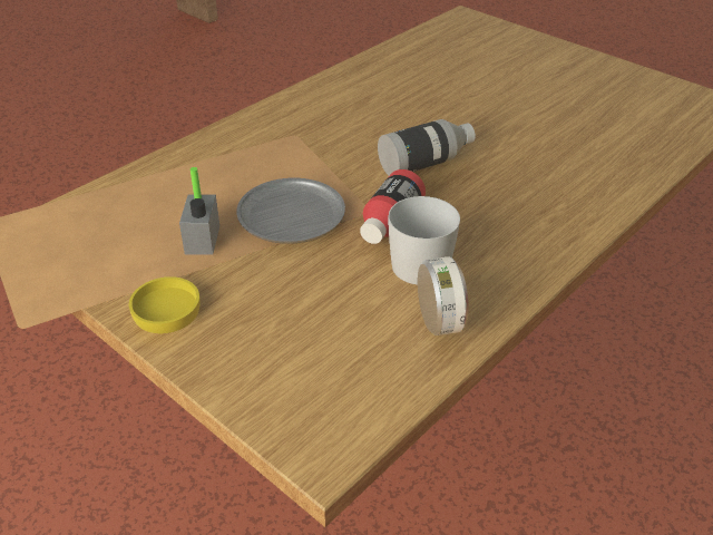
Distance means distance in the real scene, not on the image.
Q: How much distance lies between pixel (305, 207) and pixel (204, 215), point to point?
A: Around 6 inches
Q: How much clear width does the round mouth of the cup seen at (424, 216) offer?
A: Around 3 inches
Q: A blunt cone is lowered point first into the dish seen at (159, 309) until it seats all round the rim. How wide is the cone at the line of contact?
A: Around 3 inches
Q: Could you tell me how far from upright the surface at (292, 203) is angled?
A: Around 90 degrees
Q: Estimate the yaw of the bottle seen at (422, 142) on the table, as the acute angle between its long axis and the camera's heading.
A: Around 62 degrees
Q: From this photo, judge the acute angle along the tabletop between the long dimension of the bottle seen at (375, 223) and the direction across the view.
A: Around 64 degrees
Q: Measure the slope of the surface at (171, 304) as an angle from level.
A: Around 0 degrees
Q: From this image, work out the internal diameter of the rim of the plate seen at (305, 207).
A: Around 5 inches
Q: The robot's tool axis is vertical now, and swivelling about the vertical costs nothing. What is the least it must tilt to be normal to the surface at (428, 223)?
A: Around 85 degrees
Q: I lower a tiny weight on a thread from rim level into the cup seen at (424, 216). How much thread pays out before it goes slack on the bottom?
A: Around 3 inches
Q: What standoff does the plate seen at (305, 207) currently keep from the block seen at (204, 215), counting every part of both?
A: Around 1 inch
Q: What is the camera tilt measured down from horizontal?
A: Around 40 degrees
